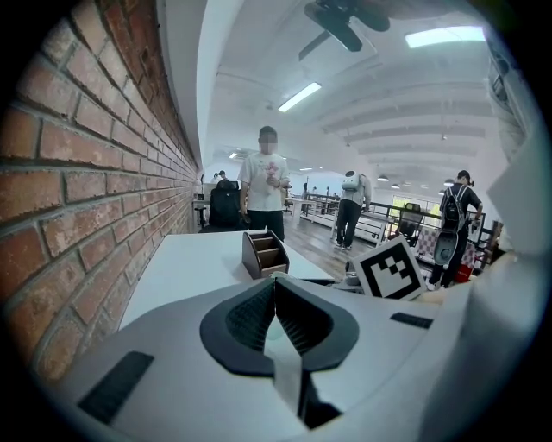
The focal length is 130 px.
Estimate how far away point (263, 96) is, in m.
2.014
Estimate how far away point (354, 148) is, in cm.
416.1
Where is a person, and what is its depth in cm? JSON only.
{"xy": [266, 186], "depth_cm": 120.9}
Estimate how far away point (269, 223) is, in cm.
130.5
